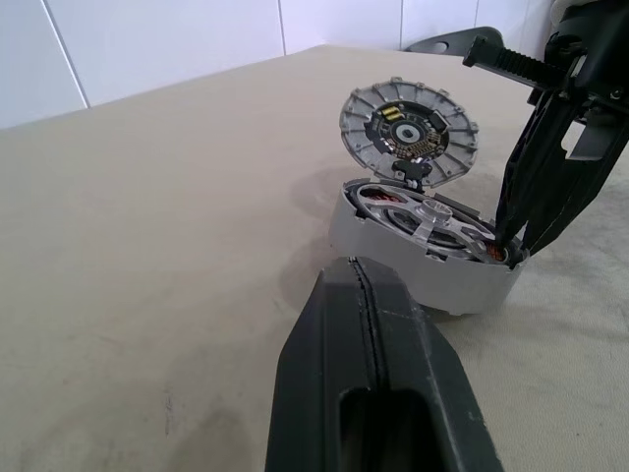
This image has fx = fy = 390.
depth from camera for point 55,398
6.5 inches
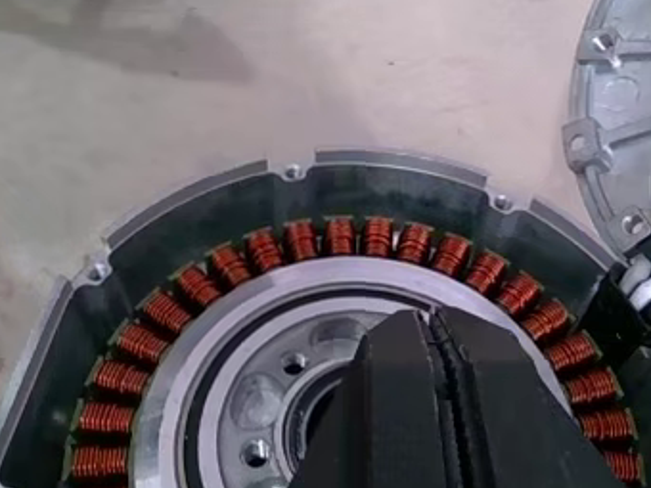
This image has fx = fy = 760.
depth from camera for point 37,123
6.7 inches
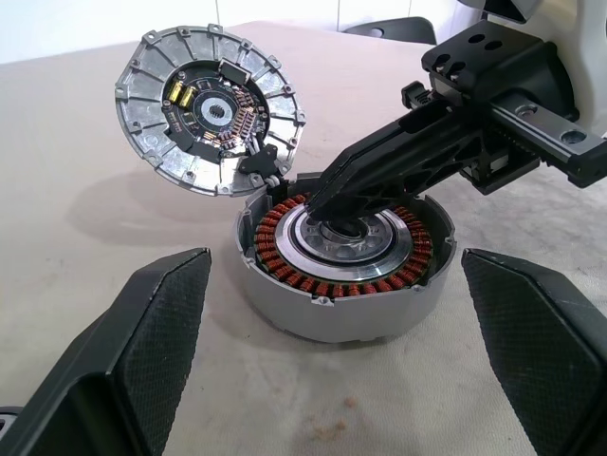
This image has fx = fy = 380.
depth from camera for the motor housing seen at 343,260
5.9 inches
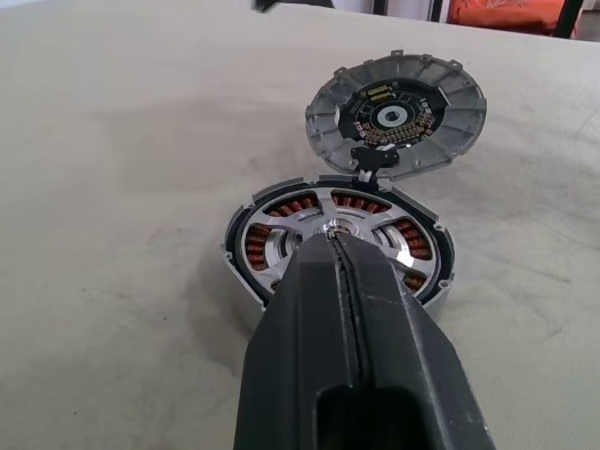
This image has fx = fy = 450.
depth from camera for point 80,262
8.3 inches
